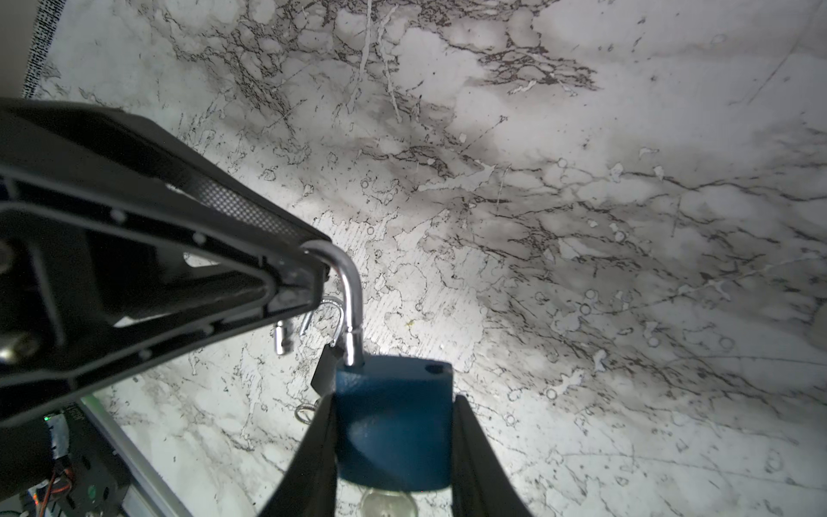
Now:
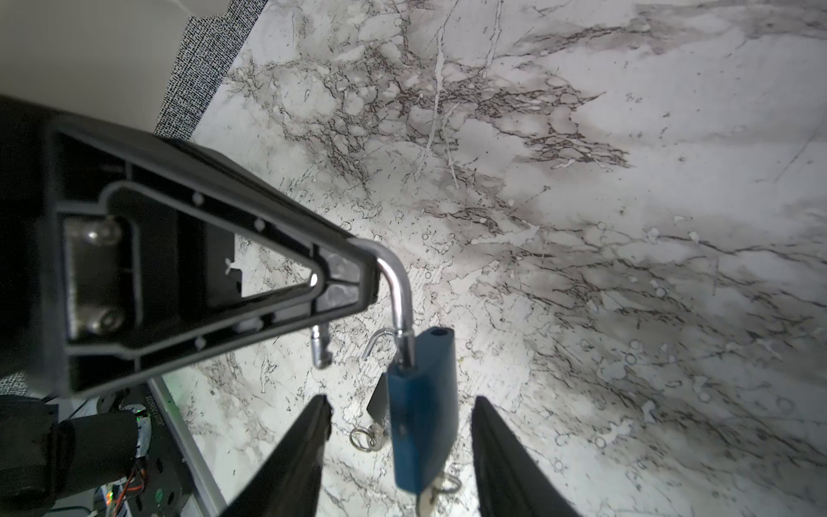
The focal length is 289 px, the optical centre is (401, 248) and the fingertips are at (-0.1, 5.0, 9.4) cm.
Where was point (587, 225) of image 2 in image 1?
[547, 162]
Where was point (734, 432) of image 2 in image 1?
[677, 373]
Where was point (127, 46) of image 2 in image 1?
out of view
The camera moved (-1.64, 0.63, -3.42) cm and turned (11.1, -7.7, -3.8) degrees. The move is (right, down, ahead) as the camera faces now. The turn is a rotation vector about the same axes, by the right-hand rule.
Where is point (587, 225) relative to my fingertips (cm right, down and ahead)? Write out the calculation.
Match in image 1: (547, 162)
Lens distortion: small
Corrected for the turn = (547, 162) rotated by (-11.1, 7.7, 3.8) degrees = (597, 227)
Disparity in x = 597 - 587 = 10 px
Pixels from centre = 597 - 401 = 196 px
Depth = (focal length * move right - pixels from centre * move ahead) / disparity = (289 * (-1.64) - 196 * (-3.42)) / 10 = (-473.96 - (-670.32)) / 10 = 196.36 / 10 = 19.6 cm
Right of the camera = (x - centre x) * depth / focal length = (587 - 401) * 19.6 / 289 = 12.6 cm
Down from the camera = (y - centre y) * depth / focal length = (225 - 248) * 19.6 / 289 = -1.6 cm
From the fingertips = (right, down, depth) - fingertips = (12.6, -1.6, 19.6) - (-0.1, 5.0, 9.4) = (12.7, -6.6, 10.2) cm
If I closed now, would that point be between the fingertips? no
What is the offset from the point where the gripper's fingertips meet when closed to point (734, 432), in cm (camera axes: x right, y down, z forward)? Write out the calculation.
Match in image 1: (677, 373)
Lens distortion: small
Corrected for the turn = (677, 373) rotated by (-11.1, 7.7, 3.8) degrees = (796, 503)
Disparity in y = 503 - 432 = 71 px
Pixels from centre = 503 - 248 = 255 px
Depth = (focal length * move down - pixels from centre * move ahead) / disparity = (289 * 0.63 - 255 * (-3.42)) / 71 = (182.07 - (-872.1)) / 71 = 1054.17 / 71 = 14.8 cm
Right of the camera: about 17.1 cm
Down from the camera: about 8.9 cm
From the fingertips = (right, down, depth) - fingertips = (17.1, 8.9, 14.8) - (-0.1, 5.0, 9.4) = (17.2, 3.9, 5.4) cm
If I closed now, would that point be between the fingertips? no
